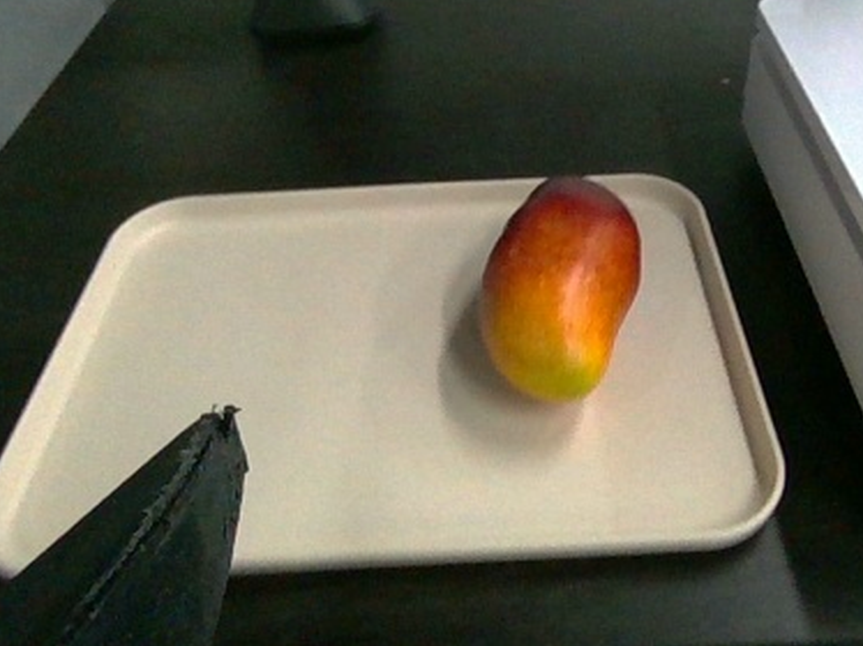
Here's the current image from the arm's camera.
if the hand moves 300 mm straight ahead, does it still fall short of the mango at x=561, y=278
No.
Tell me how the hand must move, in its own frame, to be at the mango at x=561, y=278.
Right by 5 mm, down by 143 mm, forward by 232 mm.
